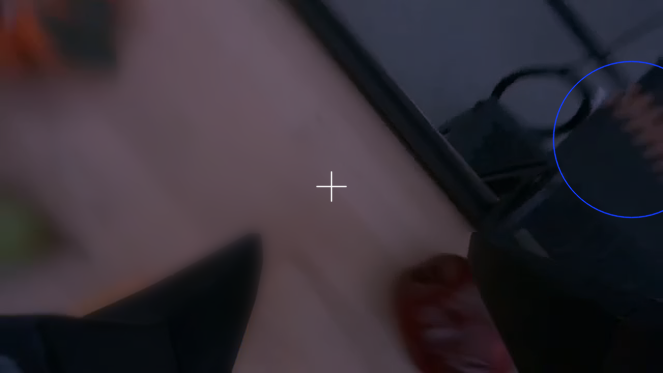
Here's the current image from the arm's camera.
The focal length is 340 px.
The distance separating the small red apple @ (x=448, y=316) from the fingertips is 5.6 in.
